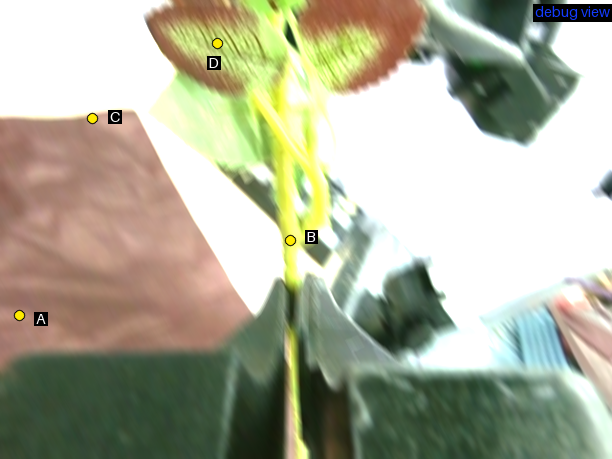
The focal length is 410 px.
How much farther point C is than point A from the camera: 149 millimetres.
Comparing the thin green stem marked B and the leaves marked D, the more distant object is the thin green stem.
